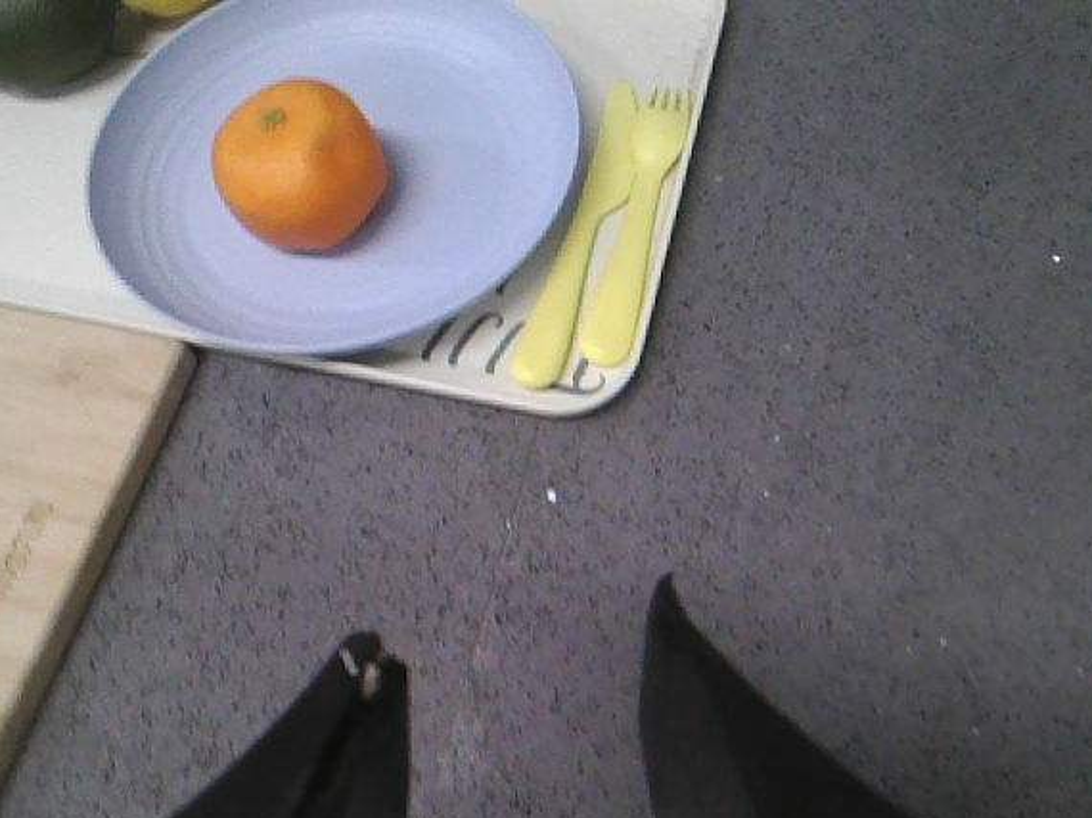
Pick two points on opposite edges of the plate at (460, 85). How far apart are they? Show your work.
Actual size ≈ 21.6 cm
Edge pixels: (89, 178), (571, 178)
Apparent size = 571 - 89 = 482 px
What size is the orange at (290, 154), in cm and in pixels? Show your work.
Actual size ≈ 6.8 cm
Edge pixels: (249, 100), (352, 233)
Apparent size = √((352 - 249)² + (233 - 100)²) = 168 px
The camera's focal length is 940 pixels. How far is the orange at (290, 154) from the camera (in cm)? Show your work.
Depth = focal length × actual size / apparent size = 940 × 6.8 / 168 = 38.0 cm
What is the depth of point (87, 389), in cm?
40.4
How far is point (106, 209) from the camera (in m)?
0.423
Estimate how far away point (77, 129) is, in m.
0.483
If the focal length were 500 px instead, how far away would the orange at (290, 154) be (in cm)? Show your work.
Depth = focal length × actual size / apparent size = 500 × 6.8 / 168 = 20.2 cm
